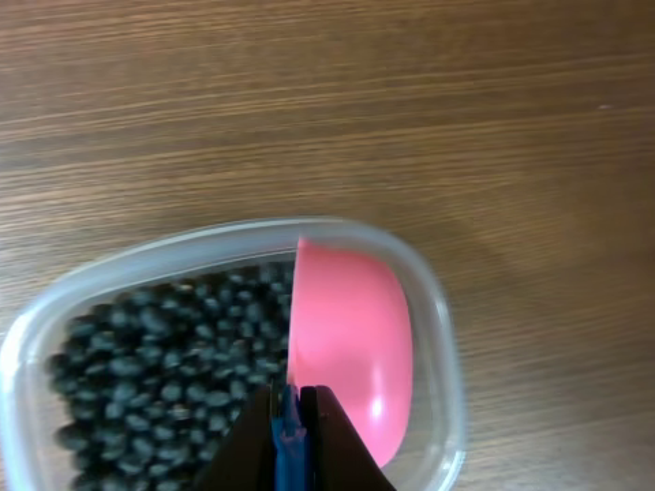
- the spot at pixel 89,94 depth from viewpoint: 8 inches.
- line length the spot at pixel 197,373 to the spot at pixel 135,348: 1 inch.
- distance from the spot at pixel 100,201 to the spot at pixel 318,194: 4 inches.
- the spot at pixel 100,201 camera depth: 8 inches.
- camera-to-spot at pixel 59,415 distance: 6 inches.
